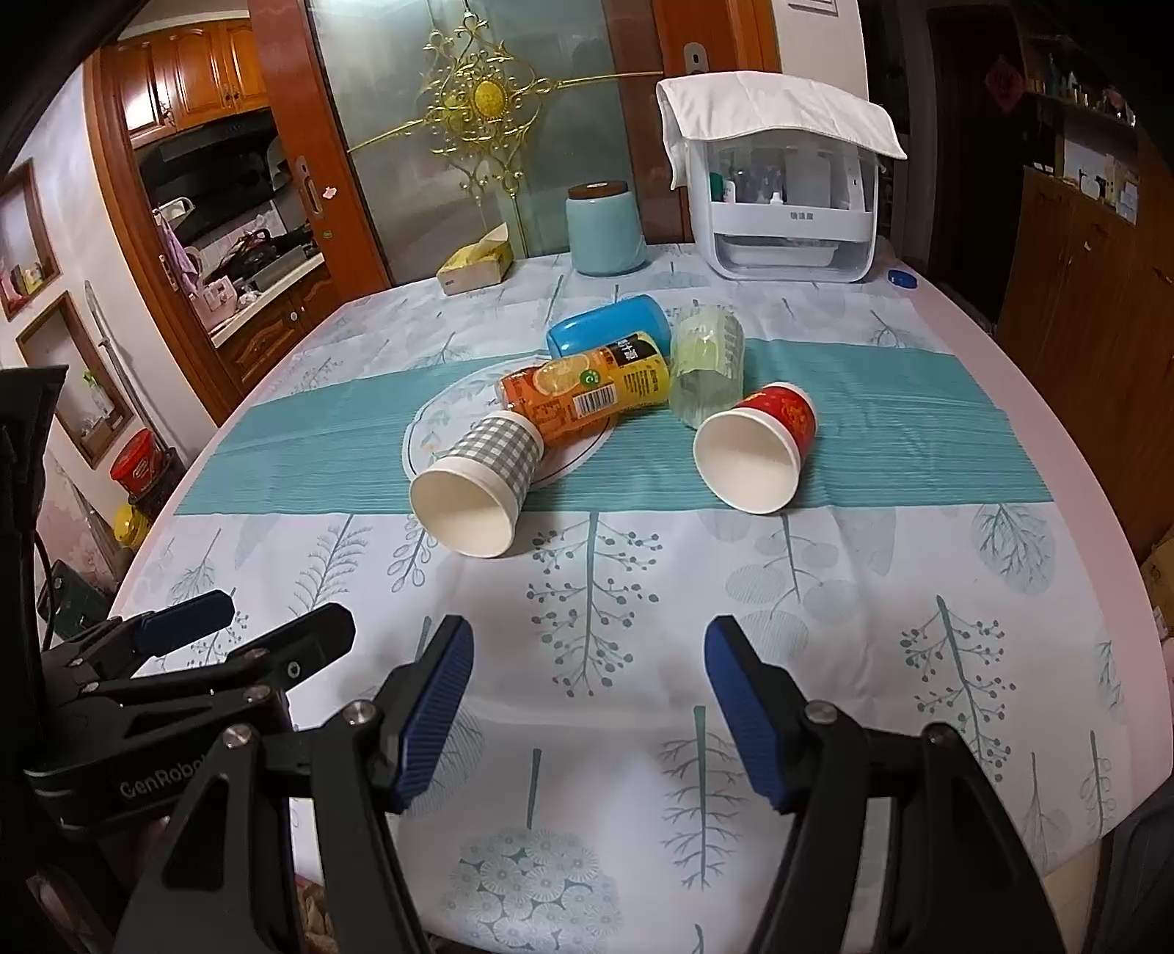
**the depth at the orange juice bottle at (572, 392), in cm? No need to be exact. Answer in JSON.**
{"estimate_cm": 32}

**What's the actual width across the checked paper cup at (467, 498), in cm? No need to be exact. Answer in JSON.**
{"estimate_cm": 6}

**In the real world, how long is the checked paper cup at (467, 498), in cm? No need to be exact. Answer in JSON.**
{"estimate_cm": 10}

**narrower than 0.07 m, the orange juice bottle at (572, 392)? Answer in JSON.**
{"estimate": true}

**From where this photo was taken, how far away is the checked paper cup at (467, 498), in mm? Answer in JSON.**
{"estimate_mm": 272}

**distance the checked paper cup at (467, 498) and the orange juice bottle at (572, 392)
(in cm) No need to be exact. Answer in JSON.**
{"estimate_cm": 11}

